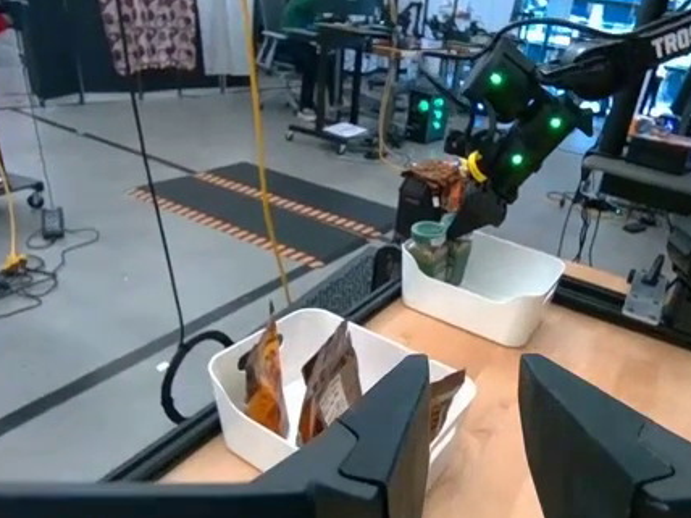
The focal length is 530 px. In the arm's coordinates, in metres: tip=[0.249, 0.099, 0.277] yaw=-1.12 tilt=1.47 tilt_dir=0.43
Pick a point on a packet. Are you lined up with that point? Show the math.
Packet: pixel (330, 368)
Where the gripper would land, going straight down: below the image
Gap right in the image ≈ -0.056 m
Gap up in the image ≈ 0.231 m
Image right, in the arm's axes = (cos(yaw), sin(yaw)) = (cos(-1.12), sin(-1.12)) = (0.436, -0.900)
Image up, in the arm's axes = (-sin(yaw), cos(yaw)) = (0.900, 0.436)
Move = gap right × image right + gap up × image up = -0.056 × (0.436, -0.900) + 0.231 × (0.900, 0.436) = (0.183, 0.151) m
New position = tip + move = (0.249, 0.099) + (0.183, 0.151) = (0.432, 0.250) m
Length of the move = √(0.183² + 0.151²) = 0.237 m
Lined up (within 0.02 m)? 0.237 ≥ 0.02, so no
